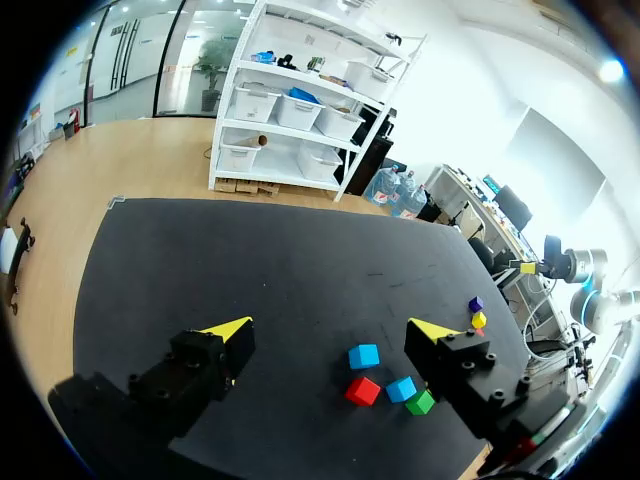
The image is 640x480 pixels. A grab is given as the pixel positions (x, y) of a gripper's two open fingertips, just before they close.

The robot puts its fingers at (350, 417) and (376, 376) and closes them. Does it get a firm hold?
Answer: Yes

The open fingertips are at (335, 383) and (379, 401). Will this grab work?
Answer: Yes

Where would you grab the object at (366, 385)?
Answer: [[338, 407], [377, 378]]

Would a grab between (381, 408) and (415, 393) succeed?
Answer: No

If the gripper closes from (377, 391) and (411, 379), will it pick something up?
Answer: Yes

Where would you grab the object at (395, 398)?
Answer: [[394, 376], [402, 403]]

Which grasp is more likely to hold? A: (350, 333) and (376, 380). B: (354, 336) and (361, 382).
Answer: A

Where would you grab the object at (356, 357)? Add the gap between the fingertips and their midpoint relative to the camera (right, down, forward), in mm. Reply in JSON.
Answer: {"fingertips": [[339, 339], [381, 374]], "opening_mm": 86, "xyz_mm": [45, 163, 269]}

